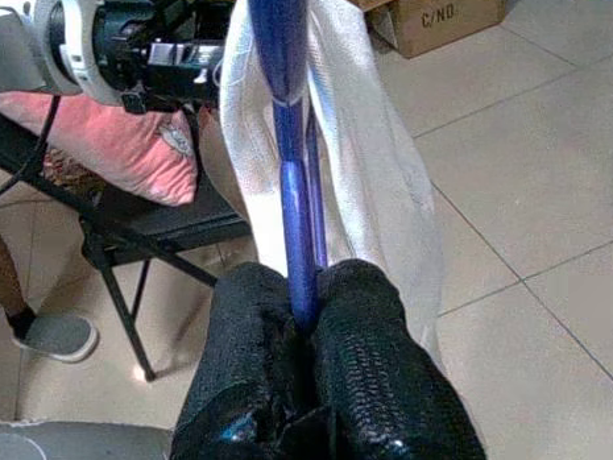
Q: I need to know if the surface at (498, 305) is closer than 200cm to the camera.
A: yep
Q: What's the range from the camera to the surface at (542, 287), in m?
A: Close to 1.027m.
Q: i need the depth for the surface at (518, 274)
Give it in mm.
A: About 1061mm.
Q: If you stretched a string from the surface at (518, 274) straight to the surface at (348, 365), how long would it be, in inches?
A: Around 42.6in.
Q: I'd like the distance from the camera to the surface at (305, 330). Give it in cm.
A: I'd estimate 7.9cm.
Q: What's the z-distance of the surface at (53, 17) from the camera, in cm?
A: 27.2cm or so.
